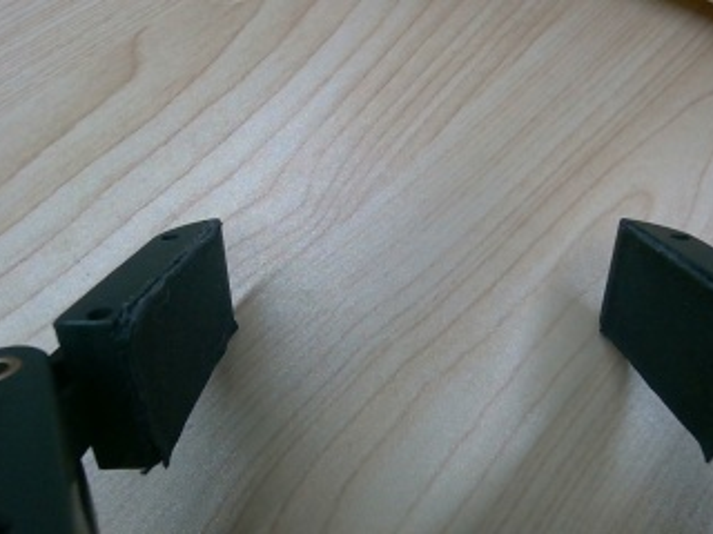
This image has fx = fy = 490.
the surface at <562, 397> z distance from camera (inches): 4.5
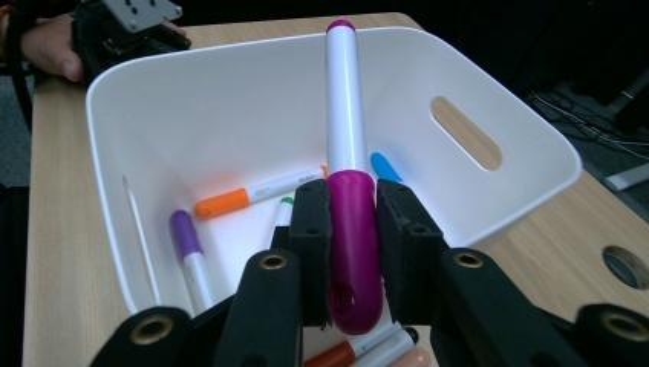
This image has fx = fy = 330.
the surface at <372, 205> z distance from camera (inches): 3.8
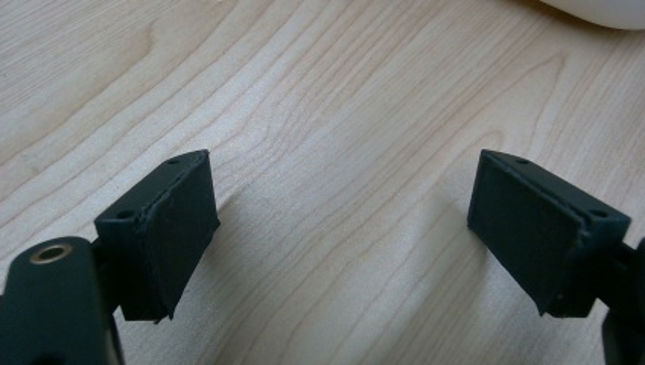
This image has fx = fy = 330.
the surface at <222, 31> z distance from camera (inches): 6.0
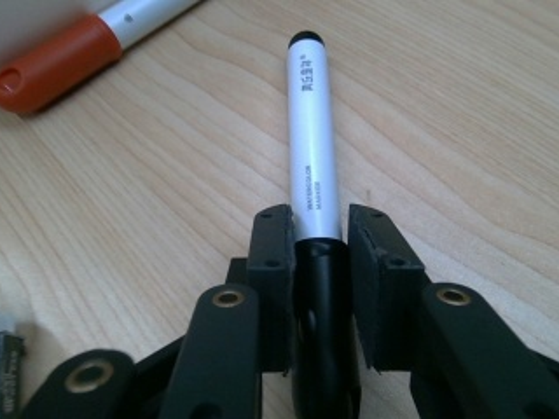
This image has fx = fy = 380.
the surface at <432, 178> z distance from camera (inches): 5.1
